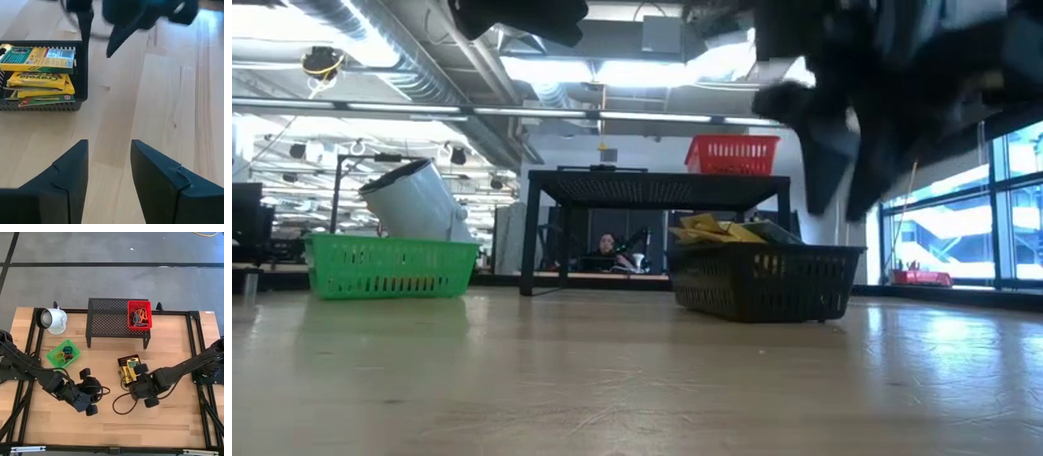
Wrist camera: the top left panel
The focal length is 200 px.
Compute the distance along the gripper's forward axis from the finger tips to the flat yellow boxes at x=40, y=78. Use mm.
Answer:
164 millimeters.
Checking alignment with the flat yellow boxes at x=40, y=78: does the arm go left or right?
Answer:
Left.
